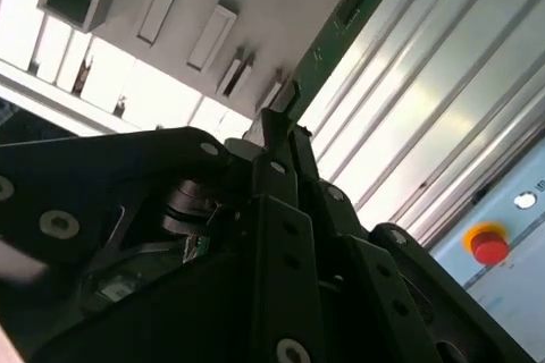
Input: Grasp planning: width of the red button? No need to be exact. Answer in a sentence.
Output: The physical width of the red button comes out to 3 centimetres.
